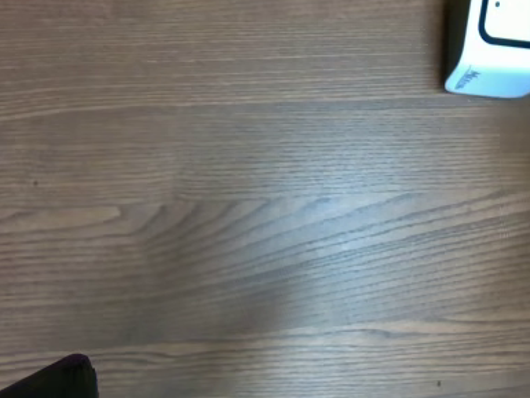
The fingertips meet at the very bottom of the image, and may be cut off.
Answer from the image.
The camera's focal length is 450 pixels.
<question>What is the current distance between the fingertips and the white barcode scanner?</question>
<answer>Estimated at 0.38 meters.</answer>
